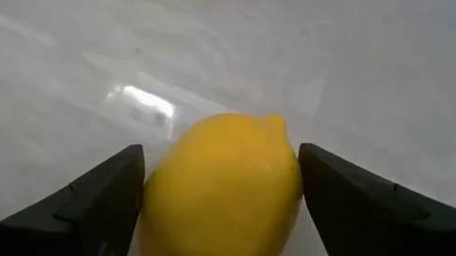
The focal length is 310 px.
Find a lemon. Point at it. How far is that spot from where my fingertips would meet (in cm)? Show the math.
Where the fingertips would meet: pixel (222, 160), depth ≈ 10.9 cm
Lemon: pixel (224, 191), depth ≈ 9.2 cm
Forward = object depth − fingertip depth = 9.2 − 10.9 = -1.7 cm
Right of the fingertips ≈ -0.1 cm
Down from the fingertips ≈ 0.6 cm
Straight-line distance = √(forward² + right² + down²) = √((-1.7)² + (-0.1)² + 0.6²) = 1.8 cm
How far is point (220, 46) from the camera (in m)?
0.138
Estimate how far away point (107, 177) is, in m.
0.079
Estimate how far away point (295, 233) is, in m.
0.122
